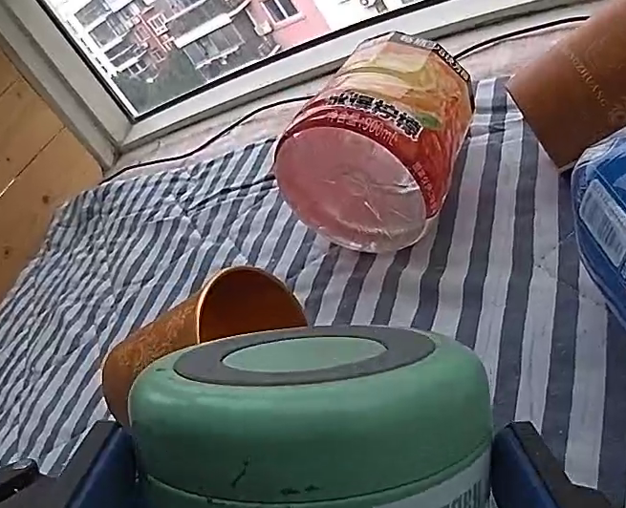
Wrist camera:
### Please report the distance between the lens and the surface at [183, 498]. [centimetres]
9.4 centimetres

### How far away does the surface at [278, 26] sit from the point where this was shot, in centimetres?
61.7 centimetres

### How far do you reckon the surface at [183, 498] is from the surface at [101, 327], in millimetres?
349 millimetres

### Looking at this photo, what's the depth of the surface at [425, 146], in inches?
10.3 inches

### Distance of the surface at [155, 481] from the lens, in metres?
0.100 metres

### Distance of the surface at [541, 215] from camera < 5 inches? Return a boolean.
false

